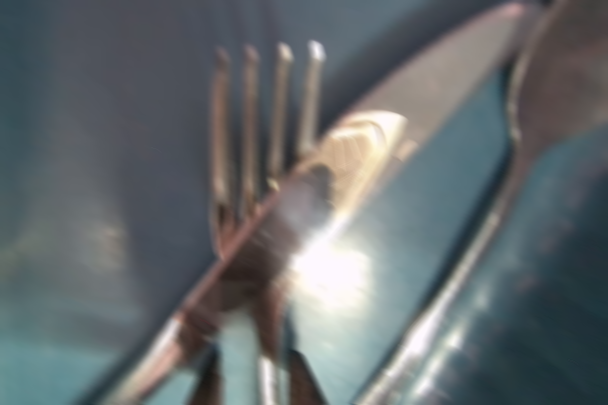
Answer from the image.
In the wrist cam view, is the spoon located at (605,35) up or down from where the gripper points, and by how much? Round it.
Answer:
8 cm up
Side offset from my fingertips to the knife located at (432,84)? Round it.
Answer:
4 cm to the right
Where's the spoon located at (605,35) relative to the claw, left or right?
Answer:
Right
